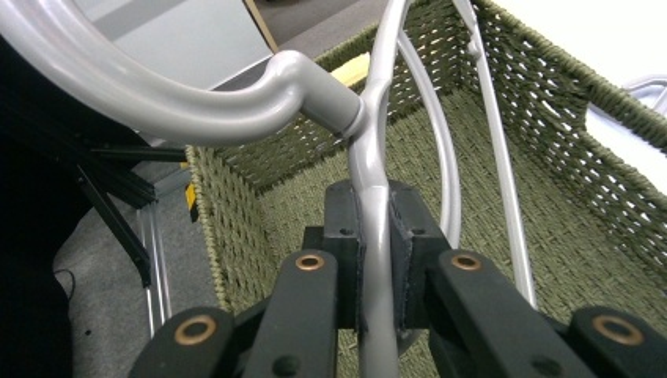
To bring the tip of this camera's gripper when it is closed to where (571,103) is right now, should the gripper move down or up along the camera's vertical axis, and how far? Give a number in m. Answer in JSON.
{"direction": "up", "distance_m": 0.063}

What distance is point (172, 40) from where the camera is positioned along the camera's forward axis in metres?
1.186

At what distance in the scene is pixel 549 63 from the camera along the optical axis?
0.221m

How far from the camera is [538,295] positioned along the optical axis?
0.247 m

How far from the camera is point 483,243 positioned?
0.907 feet

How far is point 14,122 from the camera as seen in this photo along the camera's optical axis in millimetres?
862

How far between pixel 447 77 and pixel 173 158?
1110mm

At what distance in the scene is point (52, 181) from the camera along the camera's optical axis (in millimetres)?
1080

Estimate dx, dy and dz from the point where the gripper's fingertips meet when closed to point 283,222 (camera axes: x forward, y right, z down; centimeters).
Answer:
(22.6, -5.9, 2.6)

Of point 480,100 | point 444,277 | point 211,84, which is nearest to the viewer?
point 444,277

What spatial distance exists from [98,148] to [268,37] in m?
0.728

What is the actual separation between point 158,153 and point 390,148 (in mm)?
1080

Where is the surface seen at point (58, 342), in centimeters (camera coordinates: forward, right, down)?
(99.8, -81.0, 45.3)

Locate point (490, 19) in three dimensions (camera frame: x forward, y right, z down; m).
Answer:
(0.256, 0.118, -0.128)

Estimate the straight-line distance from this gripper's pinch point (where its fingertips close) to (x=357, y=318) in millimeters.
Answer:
39

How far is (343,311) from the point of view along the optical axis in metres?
0.080

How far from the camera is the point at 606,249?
248 millimetres

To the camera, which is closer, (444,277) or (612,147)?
(444,277)

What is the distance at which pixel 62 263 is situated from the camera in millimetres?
1234

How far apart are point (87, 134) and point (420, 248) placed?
1269 millimetres

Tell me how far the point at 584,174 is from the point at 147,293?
46.26 inches

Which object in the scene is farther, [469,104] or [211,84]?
[211,84]

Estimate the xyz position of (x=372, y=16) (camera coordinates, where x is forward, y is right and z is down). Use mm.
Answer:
(1438, 160, -728)

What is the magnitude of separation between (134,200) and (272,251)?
111.6 cm

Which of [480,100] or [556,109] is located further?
[480,100]

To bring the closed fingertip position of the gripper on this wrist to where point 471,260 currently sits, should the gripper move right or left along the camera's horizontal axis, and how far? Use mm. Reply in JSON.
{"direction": "right", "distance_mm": 20}

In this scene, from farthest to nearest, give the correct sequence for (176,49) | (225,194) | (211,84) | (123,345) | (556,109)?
(211,84)
(176,49)
(123,345)
(225,194)
(556,109)
